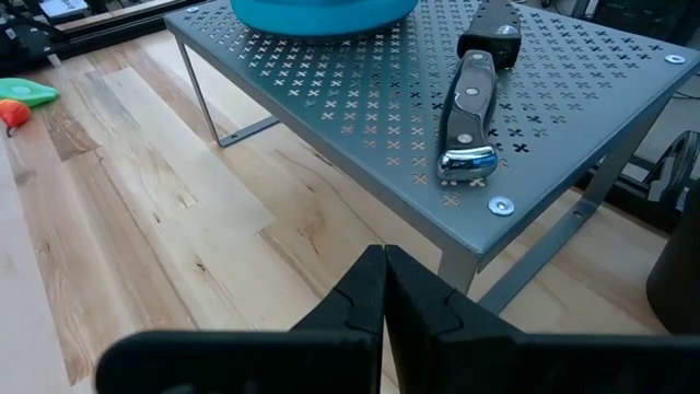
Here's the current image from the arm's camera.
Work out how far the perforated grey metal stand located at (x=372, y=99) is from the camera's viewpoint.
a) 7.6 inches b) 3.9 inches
a)
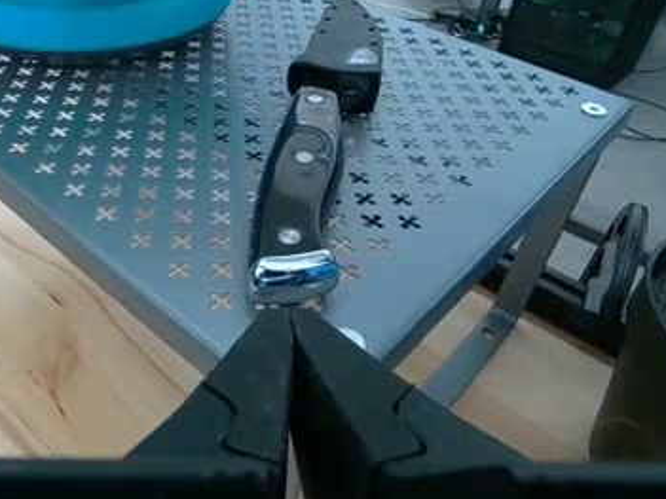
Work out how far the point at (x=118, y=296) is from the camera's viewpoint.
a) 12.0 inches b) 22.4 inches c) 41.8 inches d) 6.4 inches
d)
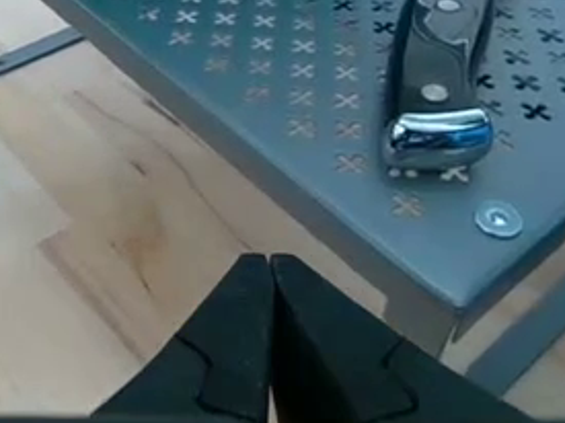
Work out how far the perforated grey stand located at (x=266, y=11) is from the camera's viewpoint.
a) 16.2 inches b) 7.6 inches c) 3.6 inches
b)
